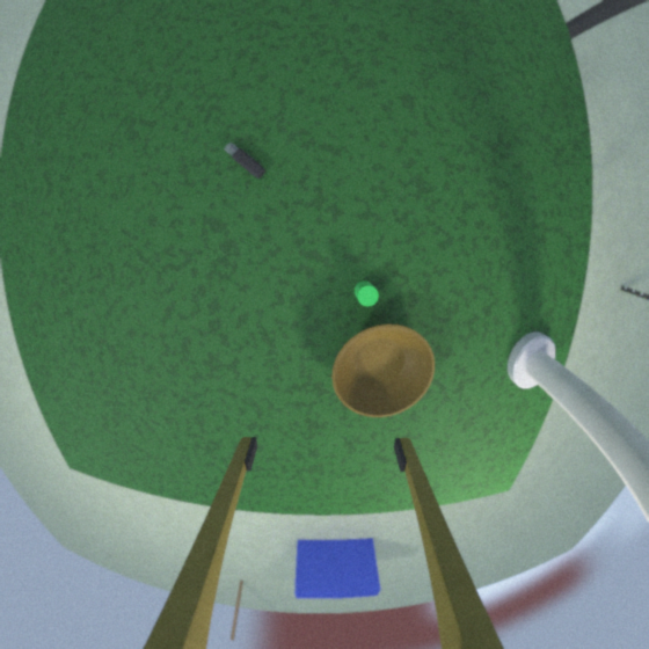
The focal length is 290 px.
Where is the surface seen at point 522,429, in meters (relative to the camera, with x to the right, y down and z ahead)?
(0.368, 0.195, 0.431)

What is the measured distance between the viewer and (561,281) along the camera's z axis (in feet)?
1.119

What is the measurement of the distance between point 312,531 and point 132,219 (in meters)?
2.181

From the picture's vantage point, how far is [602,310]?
48.34 inches

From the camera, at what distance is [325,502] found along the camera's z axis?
0.471 m

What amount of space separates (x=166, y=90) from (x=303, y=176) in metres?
0.230

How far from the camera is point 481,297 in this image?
34.9cm

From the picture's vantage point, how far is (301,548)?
169.7 centimetres

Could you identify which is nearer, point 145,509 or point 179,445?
point 179,445

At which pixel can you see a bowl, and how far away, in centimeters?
(383,371), 37.6 centimeters

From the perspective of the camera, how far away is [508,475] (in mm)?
475

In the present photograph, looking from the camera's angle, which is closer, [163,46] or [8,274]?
[163,46]

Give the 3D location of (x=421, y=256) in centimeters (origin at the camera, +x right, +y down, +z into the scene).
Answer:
(11.7, -8.2, 33.2)

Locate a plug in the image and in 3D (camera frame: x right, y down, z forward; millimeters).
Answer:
(245, 160), at (-88, -181, 279)

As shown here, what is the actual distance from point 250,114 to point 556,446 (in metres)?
2.554

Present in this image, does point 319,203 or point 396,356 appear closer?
point 319,203

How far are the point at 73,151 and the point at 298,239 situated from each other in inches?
15.13

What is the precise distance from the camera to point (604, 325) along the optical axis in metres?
1.261

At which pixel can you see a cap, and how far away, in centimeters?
[366, 293], 31.5 centimeters

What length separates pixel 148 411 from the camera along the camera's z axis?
40.1 centimetres
